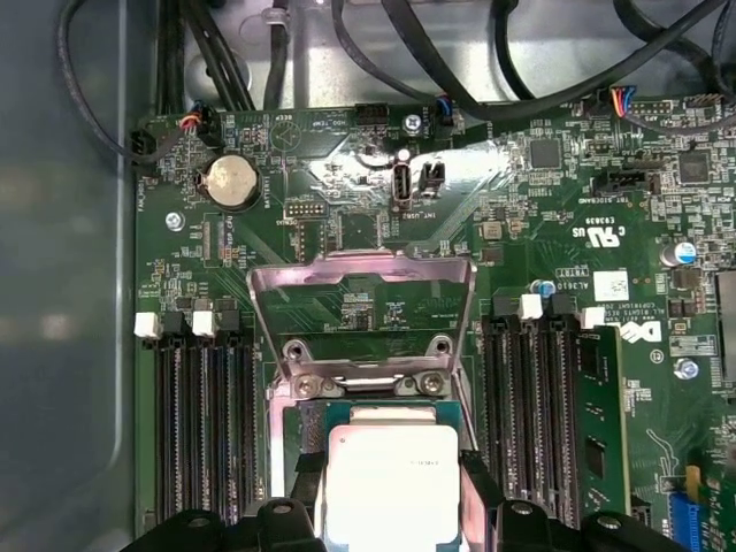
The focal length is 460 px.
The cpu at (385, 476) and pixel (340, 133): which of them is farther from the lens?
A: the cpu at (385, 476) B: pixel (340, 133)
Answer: B
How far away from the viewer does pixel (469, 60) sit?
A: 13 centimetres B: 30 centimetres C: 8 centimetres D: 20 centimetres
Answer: D
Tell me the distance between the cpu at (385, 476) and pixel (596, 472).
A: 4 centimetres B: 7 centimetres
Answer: B
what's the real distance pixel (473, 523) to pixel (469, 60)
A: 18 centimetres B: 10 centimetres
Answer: A
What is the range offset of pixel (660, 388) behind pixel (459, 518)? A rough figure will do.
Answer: 3 centimetres
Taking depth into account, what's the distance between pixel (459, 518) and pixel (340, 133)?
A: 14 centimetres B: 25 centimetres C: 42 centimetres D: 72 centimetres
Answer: A
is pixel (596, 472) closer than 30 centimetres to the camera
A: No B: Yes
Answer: B
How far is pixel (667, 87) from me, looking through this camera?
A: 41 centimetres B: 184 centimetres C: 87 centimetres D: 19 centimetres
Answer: D
